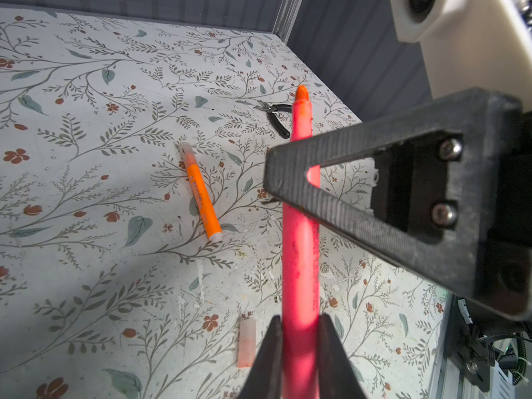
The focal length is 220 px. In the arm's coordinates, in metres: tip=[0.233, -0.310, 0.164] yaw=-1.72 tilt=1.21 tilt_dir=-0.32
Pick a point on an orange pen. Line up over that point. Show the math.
Orange pen: at (204, 205)
Where the gripper would land: (297, 329)
Offset right in the picture ~ -0.057 m
Offset up in the picture ~ 0.141 m
Picture right, in the arm's axes = (cos(yaw), sin(yaw)) = (cos(-1.72), sin(-1.72)) = (-0.149, -0.989)
Picture up, in the arm's axes = (-sin(yaw), cos(yaw)) = (0.989, -0.149)
Move = offset right * picture right + offset up * picture up = -0.057 * (-0.149, -0.989) + 0.141 * (0.989, -0.149) = (0.148, 0.035) m
Target = tip + move = (0.233, -0.310) + (0.148, 0.035) = (0.381, -0.275) m
Length of the move = sqrt(0.148**2 + 0.035**2) = 0.152 m
Lined up to begin with (within 0.02 m)? 0.152 >= 0.02, so no
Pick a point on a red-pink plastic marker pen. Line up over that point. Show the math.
Red-pink plastic marker pen: at (300, 230)
Where the gripper would land: (297, 329)
Offset right in the picture ~ -0.011 m
Offset up in the picture ~ 0.028 m
Picture right, in the arm's axes = (cos(yaw), sin(yaw)) = (cos(-1.72), sin(-1.72)) = (-0.149, -0.989)
Picture up, in the arm's axes = (-sin(yaw), cos(yaw)) = (0.989, -0.149)
Move = offset right * picture right + offset up * picture up = -0.011 * (-0.149, -0.989) + 0.028 * (0.989, -0.149) = (0.029, 0.007) m
Target = tip + move = (0.233, -0.310) + (0.029, 0.007) = (0.262, -0.303) m
Length of the move = sqrt(0.029**2 + 0.007**2) = 0.030 m
Lined up to begin with (within 0.02 m)? 0.030 >= 0.02, so no
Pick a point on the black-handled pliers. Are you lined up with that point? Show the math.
Black-handled pliers: at (269, 108)
Where the gripper would land: (297, 329)
Offset right in the picture ~ 0.000 m
Offset up in the picture ~ 0.380 m
Picture right, in the arm's axes = (cos(yaw), sin(yaw)) = (cos(-1.72), sin(-1.72)) = (-0.149, -0.989)
Picture up, in the arm's axes = (-sin(yaw), cos(yaw)) = (0.989, -0.149)
Move = offset right * picture right + offset up * picture up = 0.000 * (-0.149, -0.989) + 0.380 * (0.989, -0.149) = (0.376, -0.057) m
Target = tip + move = (0.233, -0.310) + (0.376, -0.057) = (0.609, -0.367) m
Length of the move = sqrt(0.376**2 + (-0.057)**2) = 0.380 m
Lined up (within 0.02 m)? 0.380 >= 0.02, so no
